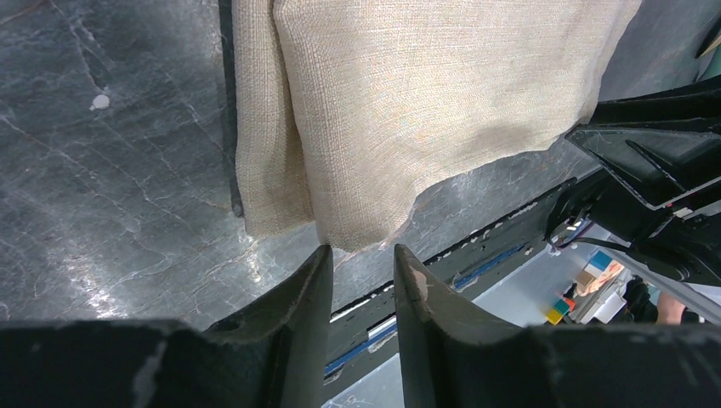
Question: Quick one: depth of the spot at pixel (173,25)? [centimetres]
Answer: The distance between the lens and the spot at pixel (173,25) is 9.6 cm.

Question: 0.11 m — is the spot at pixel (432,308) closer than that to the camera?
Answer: Yes.

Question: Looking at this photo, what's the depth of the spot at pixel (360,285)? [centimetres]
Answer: From the lens, the spot at pixel (360,285) is about 23.7 cm away.

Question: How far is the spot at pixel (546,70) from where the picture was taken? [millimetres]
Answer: The camera is separated from the spot at pixel (546,70) by 214 mm.

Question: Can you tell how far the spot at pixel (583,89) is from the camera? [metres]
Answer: The spot at pixel (583,89) is at a depth of 0.241 m.

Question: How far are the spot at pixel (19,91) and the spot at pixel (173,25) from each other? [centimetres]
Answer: The direct distance between the spot at pixel (19,91) and the spot at pixel (173,25) works out to 3.8 cm.

